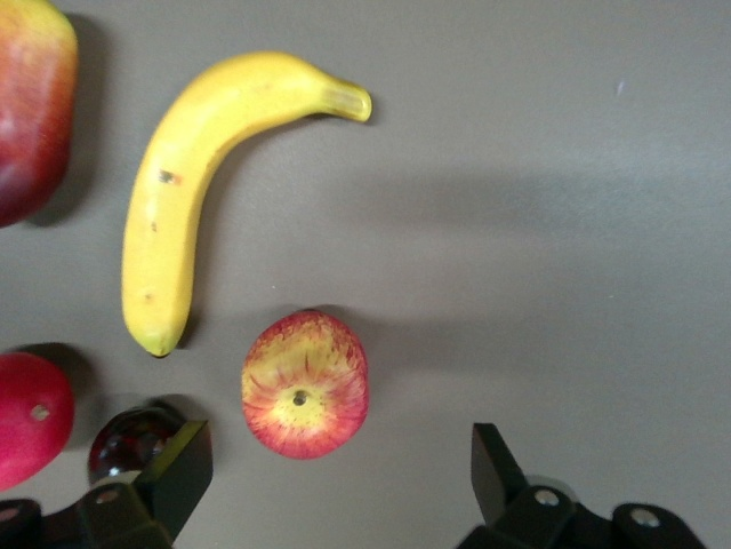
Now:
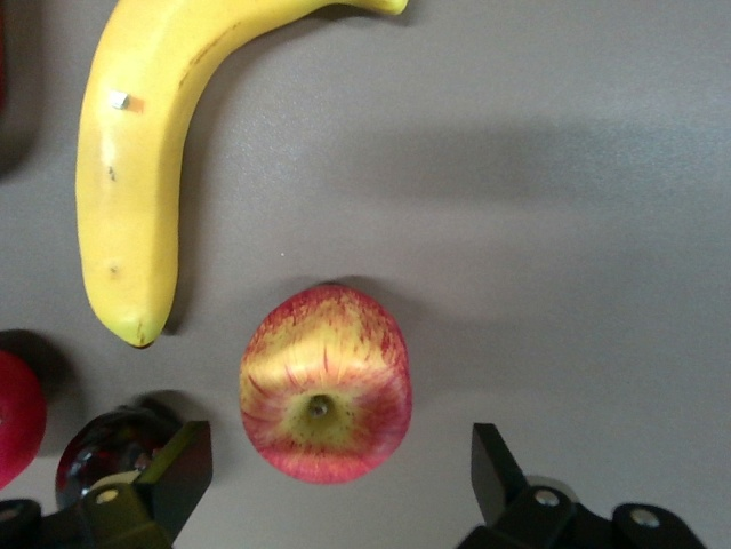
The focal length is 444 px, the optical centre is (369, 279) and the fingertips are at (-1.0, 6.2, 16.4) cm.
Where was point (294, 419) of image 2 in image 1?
[282, 408]
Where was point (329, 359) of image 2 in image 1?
[309, 363]
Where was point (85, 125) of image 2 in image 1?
[137, 192]
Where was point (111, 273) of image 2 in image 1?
[146, 299]
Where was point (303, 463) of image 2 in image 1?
[287, 441]
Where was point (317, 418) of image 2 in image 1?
[299, 407]
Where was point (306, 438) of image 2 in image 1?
[290, 422]
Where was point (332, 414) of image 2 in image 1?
[310, 404]
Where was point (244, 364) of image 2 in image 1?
[246, 367]
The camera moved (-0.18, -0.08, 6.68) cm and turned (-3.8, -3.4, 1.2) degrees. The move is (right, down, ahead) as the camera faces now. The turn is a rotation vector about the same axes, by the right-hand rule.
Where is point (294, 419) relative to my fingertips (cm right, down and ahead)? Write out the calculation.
Match in image 1: (282, 408)
Lens distortion: small
Without the rotation = (282, 408) rotated by (3.8, 3.4, -1.2) degrees = (313, 377)
Shift in y = 377 - 419 = -42 px
Pixels from centre = 377 - 279 = 98 px
Depth = (focal length × move down - pixels from centre × move ahead) / shift = (444 × (-0.08) - 98 × 6.68) / (-42) = (-35.52 - 654.64) / (-42) = -690.16 / (-42) = 16.4 cm
Right of the camera = (x - centre x) × depth / focal length = (294 - 369) × 16.4 / 444 = -2.8 cm
Down from the camera = (y - centre y) × depth / focal length = (419 - 279) × 16.4 / 444 = 5.2 cm
From the fingertips = (right, down, depth) - fingertips = (-2.8, 5.2, 16.4) - (-1.0, 6.2, 16.4) = (-1.8, -1.0, 0.0) cm
Between the fingers? maybe
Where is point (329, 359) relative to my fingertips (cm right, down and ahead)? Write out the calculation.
Match in image 1: (309, 363)
Lens distortion: small
Without the rotation = (309, 363) rotated by (3.8, 3.4, -1.2) degrees = (338, 333)
Shift in y = 333 - 359 = -26 px
Pixels from centre = 333 - 279 = 54 px
Depth = (focal length × move down - pixels from centre × move ahead) / shift = (444 × (-0.08) - 54 × 6.68) / (-26) = (-35.52 - 360.72) / (-26) = -396.24 / (-26) = 15.2 cm
Right of the camera = (x - centre x) × depth / focal length = (329 - 369) × 15.2 / 444 = -1.4 cm
Down from the camera = (y - centre y) × depth / focal length = (359 - 279) × 15.2 / 444 = 2.7 cm
From the fingertips = (right, down, depth) - fingertips = (-1.4, 2.7, 15.2) - (-1.0, 6.2, 16.4) = (-0.4, -3.5, -1.2) cm
Between the fingers? no
